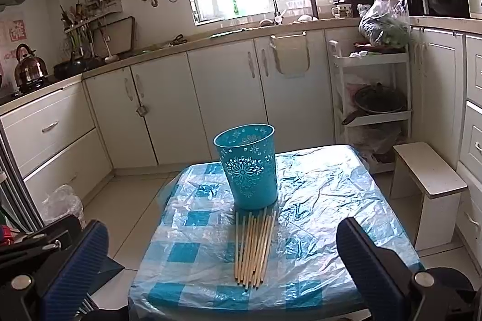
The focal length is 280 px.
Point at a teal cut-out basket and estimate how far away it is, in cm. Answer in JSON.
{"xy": [246, 150], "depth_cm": 55.2}
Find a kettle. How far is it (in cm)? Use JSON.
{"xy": [31, 70], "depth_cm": 146.1}
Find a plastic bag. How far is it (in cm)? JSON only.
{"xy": [386, 23], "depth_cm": 98.8}
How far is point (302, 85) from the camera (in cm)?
145.1
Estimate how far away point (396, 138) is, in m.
1.25
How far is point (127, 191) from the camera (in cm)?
172.7
